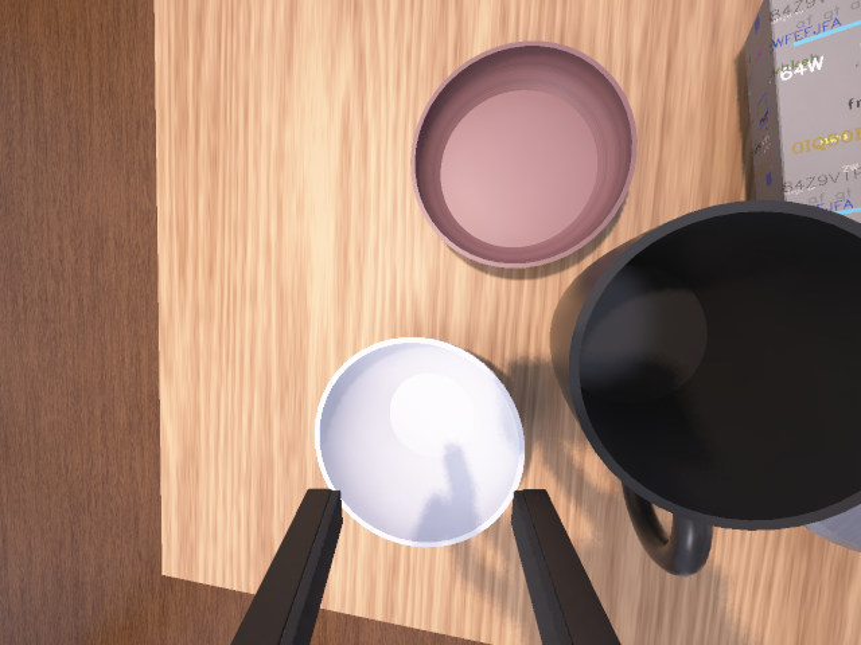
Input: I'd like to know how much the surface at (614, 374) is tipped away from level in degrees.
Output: approximately 0 deg
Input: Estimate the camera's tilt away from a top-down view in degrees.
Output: approximately 11 deg
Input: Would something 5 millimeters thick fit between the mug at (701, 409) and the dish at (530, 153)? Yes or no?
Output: yes
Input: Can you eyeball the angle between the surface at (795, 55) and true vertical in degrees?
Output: approximately 71 deg
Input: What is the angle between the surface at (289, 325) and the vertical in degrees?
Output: approximately 90 deg
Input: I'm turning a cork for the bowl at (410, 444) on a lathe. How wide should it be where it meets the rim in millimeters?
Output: approximately 86 millimeters
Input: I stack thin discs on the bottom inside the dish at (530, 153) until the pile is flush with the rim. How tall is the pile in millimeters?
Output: approximately 17 millimeters
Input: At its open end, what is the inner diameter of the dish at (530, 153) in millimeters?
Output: approximately 91 millimeters
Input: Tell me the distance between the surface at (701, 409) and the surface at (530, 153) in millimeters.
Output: approximately 133 millimeters
